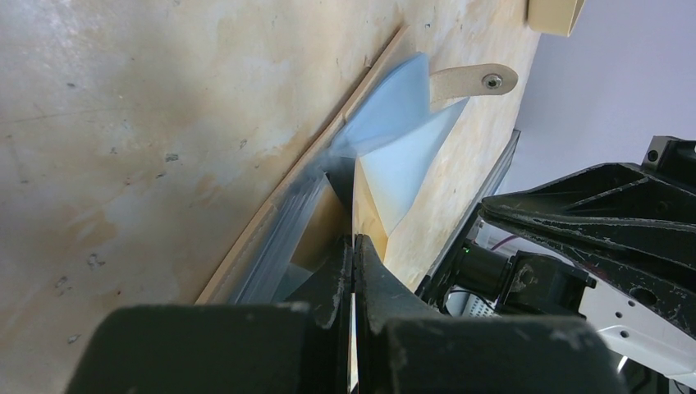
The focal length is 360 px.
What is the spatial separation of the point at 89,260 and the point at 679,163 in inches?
9.90

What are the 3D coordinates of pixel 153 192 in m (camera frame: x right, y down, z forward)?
(-0.048, -0.001, 0.085)

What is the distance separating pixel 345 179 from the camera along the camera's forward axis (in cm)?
14.4

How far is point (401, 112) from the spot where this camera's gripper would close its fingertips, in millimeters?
65

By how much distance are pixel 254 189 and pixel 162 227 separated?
3.1 cm

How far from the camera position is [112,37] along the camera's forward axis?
66 millimetres

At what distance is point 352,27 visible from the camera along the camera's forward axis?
0.128 metres

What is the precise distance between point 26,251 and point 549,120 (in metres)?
0.702

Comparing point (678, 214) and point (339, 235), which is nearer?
point (339, 235)

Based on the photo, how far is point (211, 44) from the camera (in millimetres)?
84

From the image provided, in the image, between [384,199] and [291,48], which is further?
[384,199]

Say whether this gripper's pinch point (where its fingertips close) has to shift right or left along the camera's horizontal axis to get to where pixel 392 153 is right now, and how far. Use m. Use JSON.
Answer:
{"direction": "right", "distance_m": 0.019}

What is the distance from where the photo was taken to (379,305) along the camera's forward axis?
0.076 m

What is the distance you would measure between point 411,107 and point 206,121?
0.352ft

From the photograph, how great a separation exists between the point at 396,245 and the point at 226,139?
188 millimetres

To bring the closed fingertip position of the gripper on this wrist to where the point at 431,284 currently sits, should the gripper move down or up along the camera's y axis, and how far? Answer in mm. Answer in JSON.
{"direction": "down", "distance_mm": 83}

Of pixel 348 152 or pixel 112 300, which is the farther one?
pixel 348 152

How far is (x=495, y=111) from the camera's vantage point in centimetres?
40.7

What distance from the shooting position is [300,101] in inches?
4.64

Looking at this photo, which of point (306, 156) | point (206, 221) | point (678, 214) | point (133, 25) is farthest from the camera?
point (678, 214)

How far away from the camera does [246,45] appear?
0.092 metres

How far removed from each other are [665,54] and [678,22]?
40 mm

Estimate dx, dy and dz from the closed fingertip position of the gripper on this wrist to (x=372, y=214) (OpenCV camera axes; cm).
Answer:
(0.9, -1.1, 2.1)

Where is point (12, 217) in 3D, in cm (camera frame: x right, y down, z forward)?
(-6.1, 0.4, 6.3)

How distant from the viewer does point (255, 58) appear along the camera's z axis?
0.316 feet

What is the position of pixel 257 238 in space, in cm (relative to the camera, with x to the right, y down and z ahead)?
(-3.2, 1.4, 11.8)

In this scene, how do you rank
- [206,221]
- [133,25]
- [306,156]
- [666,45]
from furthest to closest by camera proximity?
[666,45], [306,156], [206,221], [133,25]
